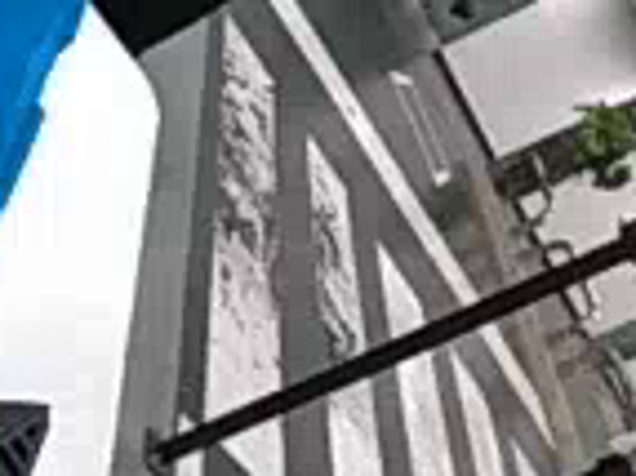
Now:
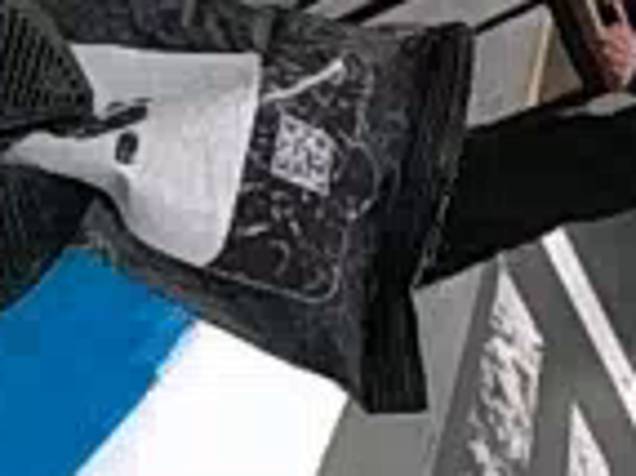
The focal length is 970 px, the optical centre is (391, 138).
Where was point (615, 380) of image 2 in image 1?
[342, 109]
